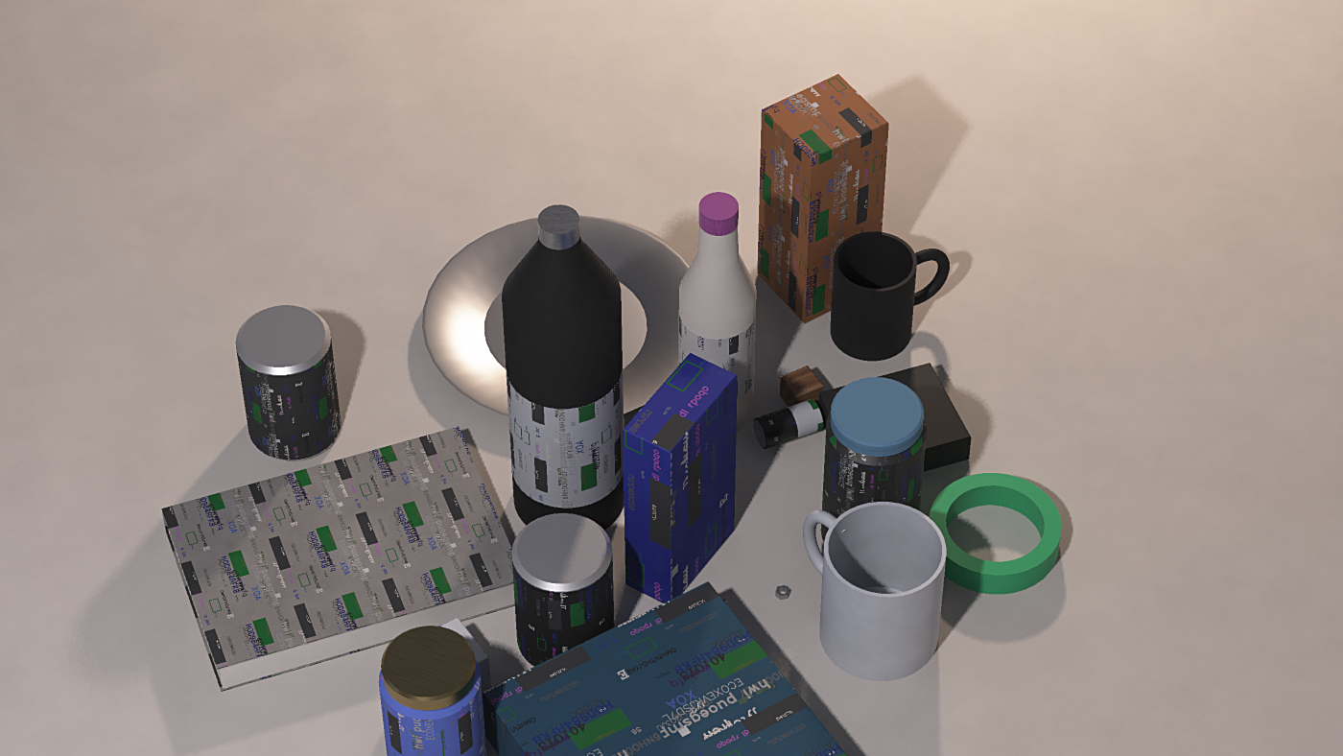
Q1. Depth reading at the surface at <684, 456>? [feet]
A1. About 7.8 ft.

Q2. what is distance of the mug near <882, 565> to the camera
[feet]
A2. About 8.2 ft.

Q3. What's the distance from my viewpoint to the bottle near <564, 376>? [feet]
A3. About 7.9 ft.

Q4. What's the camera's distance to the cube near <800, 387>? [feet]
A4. About 8.6 ft.

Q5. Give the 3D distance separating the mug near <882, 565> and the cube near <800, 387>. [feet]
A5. About 0.6 ft.

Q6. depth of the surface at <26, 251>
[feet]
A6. About 9.0 ft.

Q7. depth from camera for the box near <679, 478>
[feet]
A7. About 7.9 ft.

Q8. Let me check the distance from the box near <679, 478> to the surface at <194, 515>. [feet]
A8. About 1.3 ft.

